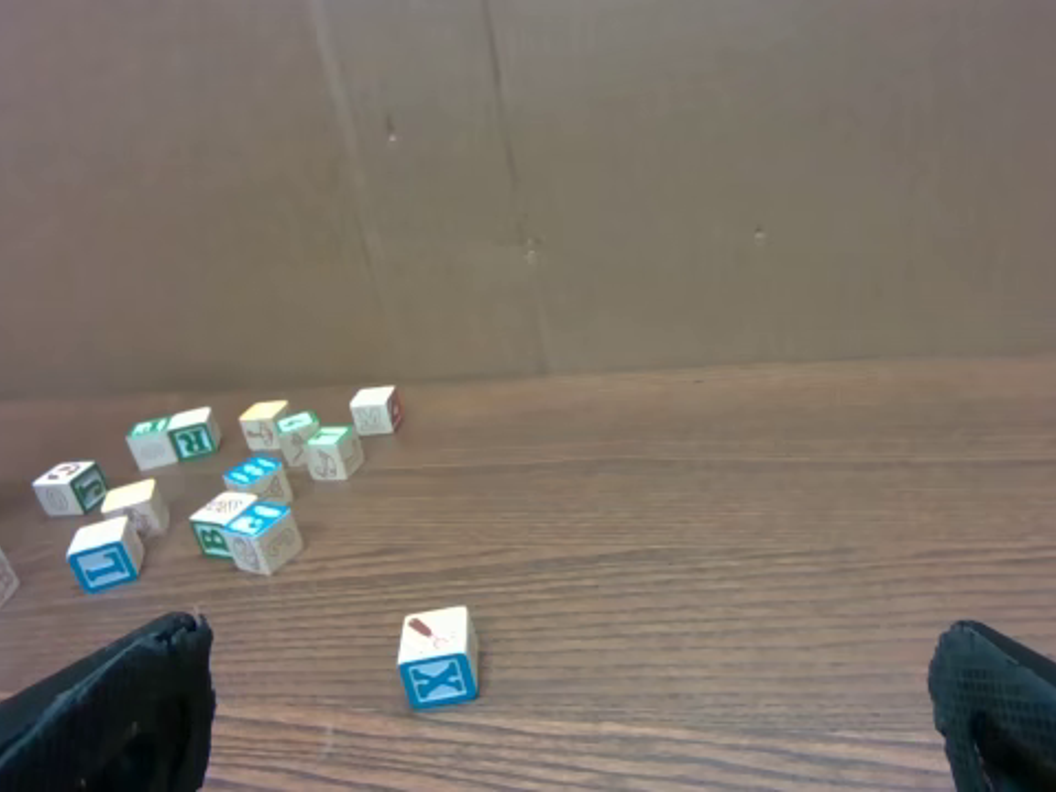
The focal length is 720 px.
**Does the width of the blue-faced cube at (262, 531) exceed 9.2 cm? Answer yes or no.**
no

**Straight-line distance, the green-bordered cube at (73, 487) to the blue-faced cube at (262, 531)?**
8.1 in

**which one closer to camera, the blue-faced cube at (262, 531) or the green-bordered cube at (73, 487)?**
the blue-faced cube

